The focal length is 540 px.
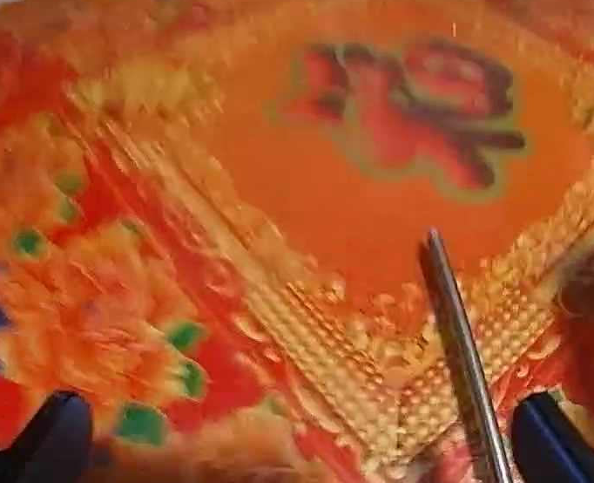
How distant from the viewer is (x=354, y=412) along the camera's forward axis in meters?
0.172

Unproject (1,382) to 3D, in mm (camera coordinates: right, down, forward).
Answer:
(-115, 54, 181)

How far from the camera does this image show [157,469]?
16.2 cm

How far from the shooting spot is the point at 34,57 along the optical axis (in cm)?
31.8

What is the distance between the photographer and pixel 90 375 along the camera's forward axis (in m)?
0.183

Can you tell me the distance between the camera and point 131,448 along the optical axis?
166mm

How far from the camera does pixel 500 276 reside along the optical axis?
20.0 cm

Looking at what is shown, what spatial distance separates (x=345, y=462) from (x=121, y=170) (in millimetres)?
167

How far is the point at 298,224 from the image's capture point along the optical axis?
0.723 feet

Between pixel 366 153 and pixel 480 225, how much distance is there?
2.48 inches

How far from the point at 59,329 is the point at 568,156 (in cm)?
24.4

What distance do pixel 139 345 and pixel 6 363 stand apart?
0.058 m

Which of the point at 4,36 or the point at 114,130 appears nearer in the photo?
the point at 114,130

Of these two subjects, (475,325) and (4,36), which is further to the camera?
(4,36)

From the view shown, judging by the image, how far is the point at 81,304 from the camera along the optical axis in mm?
201

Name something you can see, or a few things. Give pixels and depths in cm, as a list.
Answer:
- slim metal rod (470, 383): 17.2 cm

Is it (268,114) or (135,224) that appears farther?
(268,114)

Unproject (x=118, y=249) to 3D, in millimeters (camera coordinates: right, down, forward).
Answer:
(-75, 3, 217)
